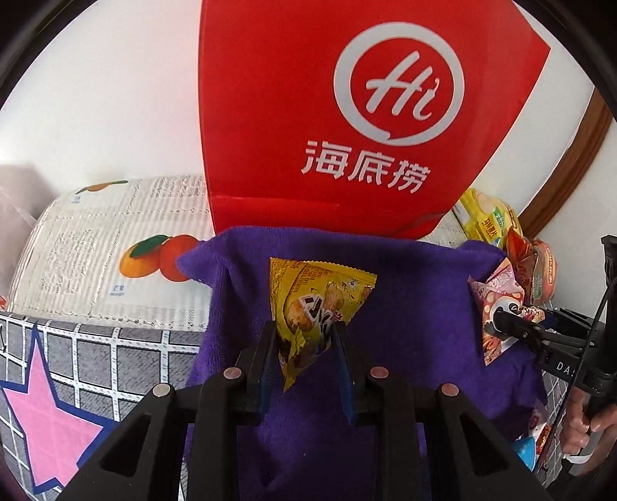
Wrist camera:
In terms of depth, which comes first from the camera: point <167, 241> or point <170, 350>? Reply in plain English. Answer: In the comparison between point <167, 241> and point <170, 350>, the closer to the camera is point <170, 350>.
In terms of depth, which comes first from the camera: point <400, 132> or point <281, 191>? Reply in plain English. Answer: In the comparison between point <400, 132> and point <281, 191>, the closer to the camera is point <400, 132>.
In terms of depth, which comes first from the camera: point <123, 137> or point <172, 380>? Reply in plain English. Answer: In the comparison between point <123, 137> and point <172, 380>, the closer to the camera is point <172, 380>.
